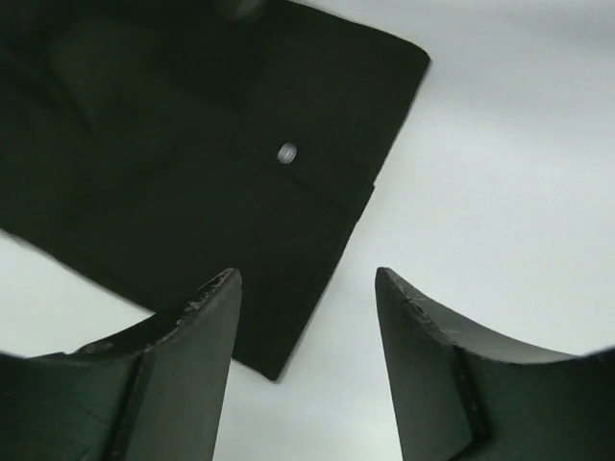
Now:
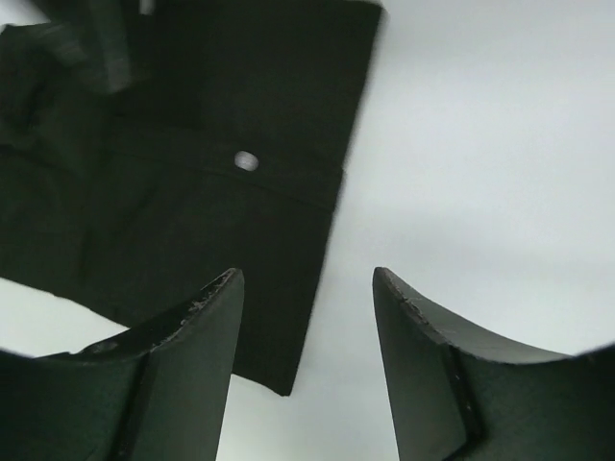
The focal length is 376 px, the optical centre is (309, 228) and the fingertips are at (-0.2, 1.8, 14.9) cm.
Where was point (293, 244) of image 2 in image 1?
[313, 240]
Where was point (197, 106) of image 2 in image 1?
[244, 90]
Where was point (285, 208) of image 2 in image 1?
[314, 206]
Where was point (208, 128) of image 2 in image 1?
[250, 113]
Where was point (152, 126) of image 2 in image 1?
[190, 95]
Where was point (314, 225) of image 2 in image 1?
[338, 226]
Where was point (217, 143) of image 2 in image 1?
[257, 130]
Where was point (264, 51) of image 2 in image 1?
[322, 61]
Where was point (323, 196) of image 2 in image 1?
[352, 202]
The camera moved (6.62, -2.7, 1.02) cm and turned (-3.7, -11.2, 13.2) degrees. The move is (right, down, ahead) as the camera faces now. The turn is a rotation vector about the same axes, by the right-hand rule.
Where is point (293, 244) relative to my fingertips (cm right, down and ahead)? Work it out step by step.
In image 1: (313, 240)
Lens distortion: small
With the camera's turn undone = (313, 240) rotated by (3.7, 11.2, -13.2) degrees = (387, 206)
Disparity in x = 387 − 293 = 94 px
Pixels from centre = 387 − 309 = 78 px
Depth = (focal length × move right − pixels from centre × move ahead) / disparity = (376 × 6.62 − 78 × 1.02) / 94 = (2489.12 − 79.56) / 94 = 2409.56 / 94 = 25.6 cm
Right of the camera = (x − centre x) × depth / focal length = (293 − 309) × 25.6 / 376 = -1.1 cm
Down from the camera = (y − centre y) × depth / focal length = (244 − 228) × 25.6 / 376 = 1.1 cm
Offset = (right, down, depth) − fingertips = (-1.1, 1.1, 25.6) − (-0.2, 1.8, 14.9) = (-0.9, -0.7, 10.7) cm
Between the fingers? no
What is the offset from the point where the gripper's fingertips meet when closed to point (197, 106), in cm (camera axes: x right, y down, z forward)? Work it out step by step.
In image 1: (244, 90)
Lens distortion: small
With the camera's turn undone = (244, 90) rotated by (3.7, 11.2, -13.2) degrees = (284, 76)
Disparity in x = 284 − 197 = 87 px
Pixels from centre = 284 − 309 = -25 px
Depth = (focal length × move right − pixels from centre × move ahead) / disparity = (376 × 6.62 − (-25) × 1.02) / 87 = (2489.12 − (-25.5)) / 87 = 2514.62 / 87 = 28.9 cm
Right of the camera = (x − centre x) × depth / focal length = (197 − 309) × 28.9 / 376 = -8.6 cm
Down from the camera = (y − centre y) × depth / focal length = (106 − 228) × 28.9 / 376 = -9.4 cm
Offset = (right, down, depth) − fingertips = (-8.6, -9.4, 28.9) − (-0.2, 1.8, 14.9) = (-8.4, -11.2, 14.0) cm
Between the fingers? no
